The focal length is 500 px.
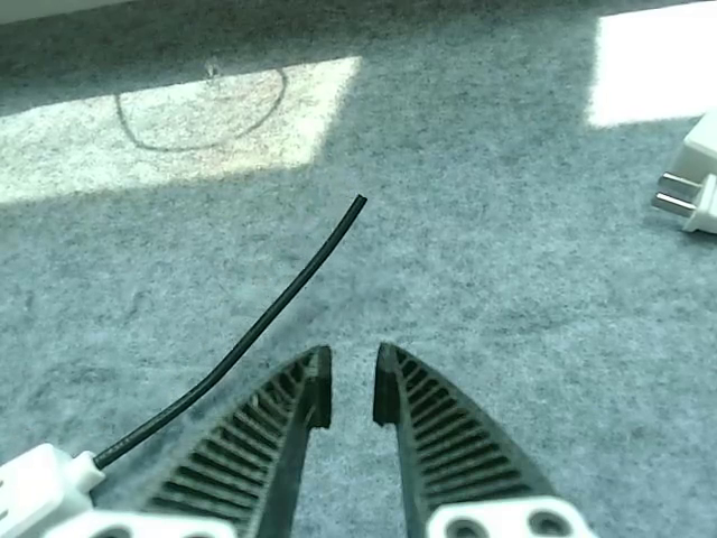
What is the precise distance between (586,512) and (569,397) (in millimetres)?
35

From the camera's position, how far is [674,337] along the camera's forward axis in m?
0.179

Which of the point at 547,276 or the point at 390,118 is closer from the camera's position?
the point at 547,276

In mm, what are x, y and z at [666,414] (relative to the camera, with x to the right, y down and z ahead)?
(96, 47, 165)

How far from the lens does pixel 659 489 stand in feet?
0.503

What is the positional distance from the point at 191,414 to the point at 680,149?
0.222 meters

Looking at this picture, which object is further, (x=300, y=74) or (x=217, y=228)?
(x=300, y=74)

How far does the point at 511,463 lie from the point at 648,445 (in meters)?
0.097

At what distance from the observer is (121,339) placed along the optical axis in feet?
0.638

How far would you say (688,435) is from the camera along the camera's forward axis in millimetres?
161

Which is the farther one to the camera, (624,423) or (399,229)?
(399,229)

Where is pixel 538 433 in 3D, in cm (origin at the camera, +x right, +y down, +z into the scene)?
(5.4, 5.3, 16.5)

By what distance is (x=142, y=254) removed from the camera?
216 mm

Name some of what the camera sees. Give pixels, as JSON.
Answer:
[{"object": "stiff black cord", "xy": [280, 297]}]

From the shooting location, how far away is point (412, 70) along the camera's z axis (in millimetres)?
274

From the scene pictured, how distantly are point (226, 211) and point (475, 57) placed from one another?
6.26 inches

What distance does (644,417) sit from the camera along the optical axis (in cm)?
16.5

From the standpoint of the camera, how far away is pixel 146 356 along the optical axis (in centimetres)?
19.0
